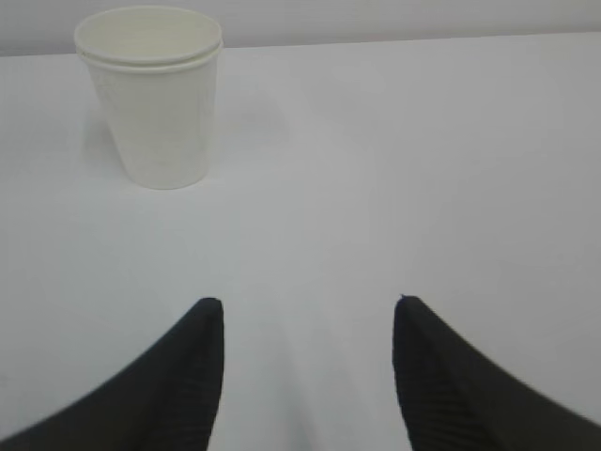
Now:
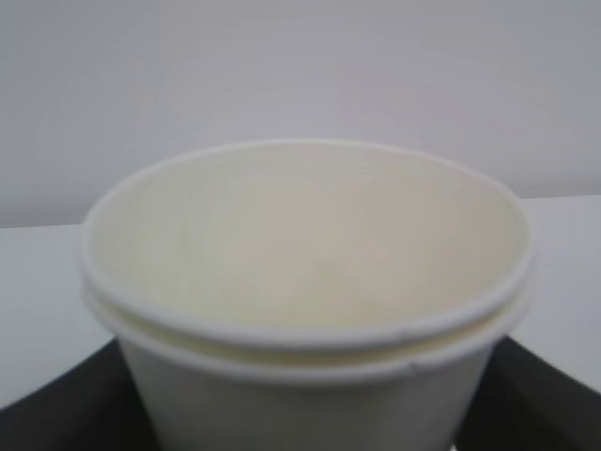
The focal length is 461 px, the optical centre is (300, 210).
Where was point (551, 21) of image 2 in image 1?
out of view
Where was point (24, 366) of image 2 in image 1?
[38, 119]
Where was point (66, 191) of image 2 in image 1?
[21, 33]
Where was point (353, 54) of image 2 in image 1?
out of view
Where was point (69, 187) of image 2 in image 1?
[24, 31]
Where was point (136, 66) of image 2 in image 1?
out of view
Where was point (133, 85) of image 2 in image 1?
out of view
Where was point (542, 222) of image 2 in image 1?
[327, 56]
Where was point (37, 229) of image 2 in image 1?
[10, 59]
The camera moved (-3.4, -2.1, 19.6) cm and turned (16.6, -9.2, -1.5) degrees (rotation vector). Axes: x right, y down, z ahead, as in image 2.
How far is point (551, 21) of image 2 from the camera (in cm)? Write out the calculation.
In image 1: out of view, so can't triangulate
Estimated depth ≈ 25.0 cm
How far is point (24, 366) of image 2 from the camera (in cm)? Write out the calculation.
In image 1: (38, 119)
Lens distortion: small
Corrected for the turn = (38, 119) rotated by (-16.6, 9.2, 1.5) degrees = (132, 250)
Shift in y = 250 − 366 = -116 px
Pixels from centre = 250 − 210 = 40 px
Depth = (focal length × move down − pixels from centre × move ahead) ÷ shift = (461 × (-2.1) − 40 × 19.6) ÷ (-116) = (-968.1 − 784) ÷ (-116) = -1752.1 ÷ (-116) = 15.1 cm
